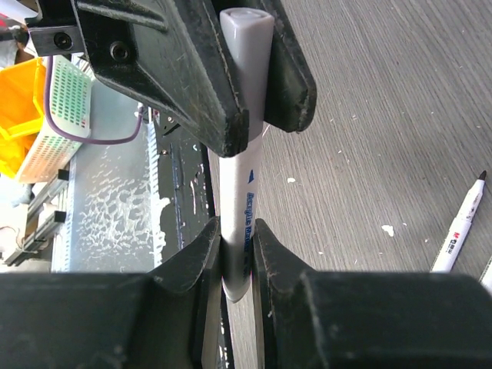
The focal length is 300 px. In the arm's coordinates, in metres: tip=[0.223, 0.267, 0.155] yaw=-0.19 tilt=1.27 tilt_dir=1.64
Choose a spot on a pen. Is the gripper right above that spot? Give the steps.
Pen: at (462, 223)
Going straight down, the gripper lands at: (349, 248)
Offset right in the image ≈ 0.083 m
Offset up in the image ≈ 0.009 m
Image right, in the arm's axes = (cos(yaw), sin(yaw)) = (cos(-0.19), sin(-0.19)) = (0.982, -0.189)
Image up, in the arm's axes = (-sin(yaw), cos(yaw)) = (0.189, 0.982)
Move = offset right × image right + offset up × image up = 0.083 × (0.982, -0.189) + 0.009 × (0.189, 0.982) = (0.083, -0.007) m
Target = tip + move = (0.223, 0.267) + (0.083, -0.007) = (0.306, 0.260) m
Distance to move = √(0.083² + (-0.007)²) = 0.083 m
Lined up (within 0.02 m)? 0.083 ≥ 0.02, so no
